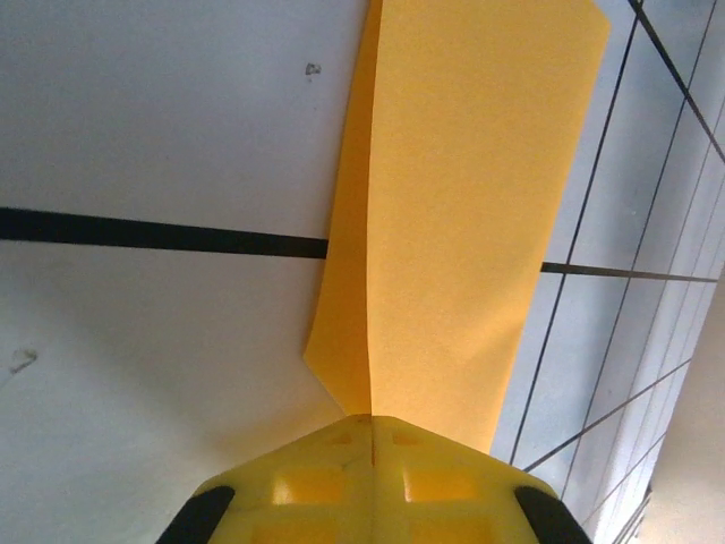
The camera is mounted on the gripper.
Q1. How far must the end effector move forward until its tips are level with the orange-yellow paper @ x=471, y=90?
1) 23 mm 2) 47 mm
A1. 2)

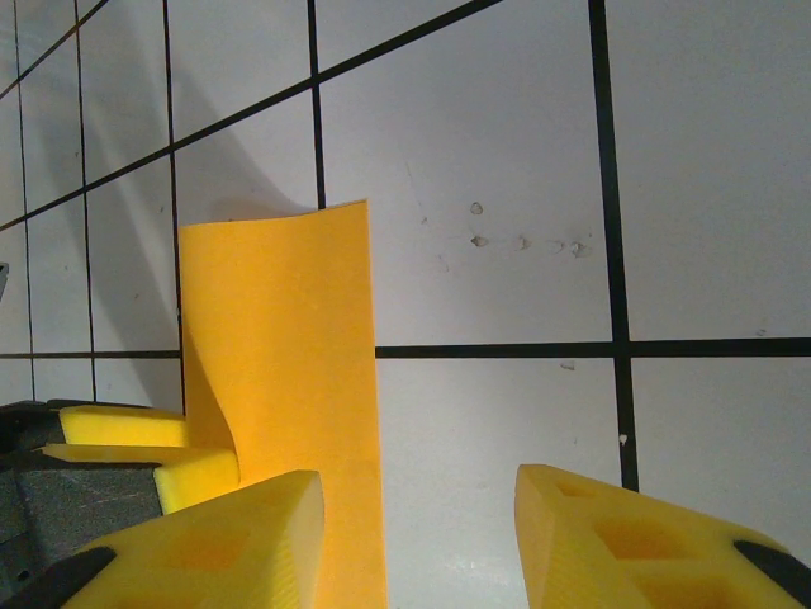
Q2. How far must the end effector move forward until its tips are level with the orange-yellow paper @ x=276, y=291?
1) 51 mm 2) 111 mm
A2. 2)

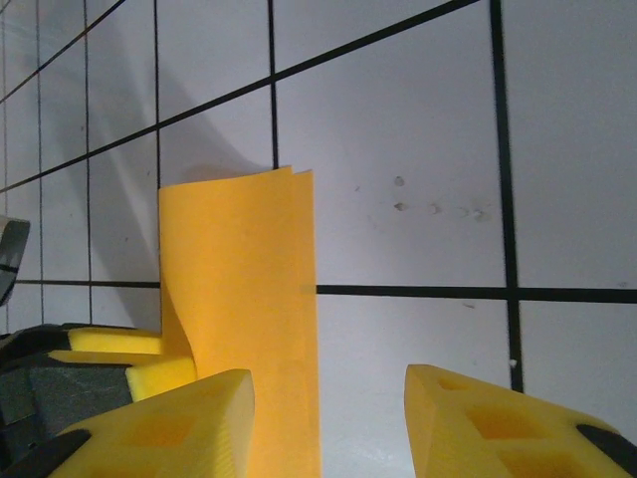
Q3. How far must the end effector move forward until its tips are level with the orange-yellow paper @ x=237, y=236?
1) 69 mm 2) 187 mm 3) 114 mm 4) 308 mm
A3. 3)

